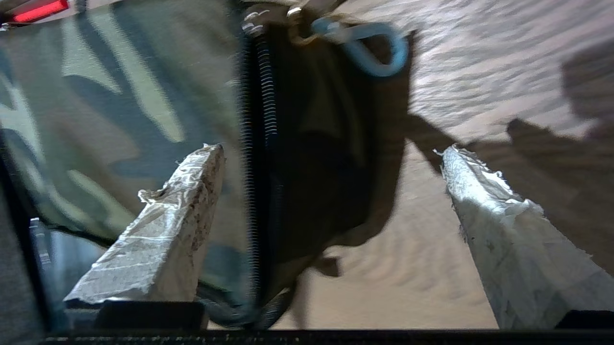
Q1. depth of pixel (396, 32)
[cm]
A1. Roughly 27.0cm from the viewpoint.

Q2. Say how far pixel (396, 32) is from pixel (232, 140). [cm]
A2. Somewhere around 19.2cm.

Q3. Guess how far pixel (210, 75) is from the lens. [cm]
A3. 15.8cm or so.

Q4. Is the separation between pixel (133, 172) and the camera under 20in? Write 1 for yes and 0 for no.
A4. 1

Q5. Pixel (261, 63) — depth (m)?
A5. Roughly 0.150m from the viewpoint.

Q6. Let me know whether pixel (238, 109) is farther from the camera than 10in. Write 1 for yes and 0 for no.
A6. 0

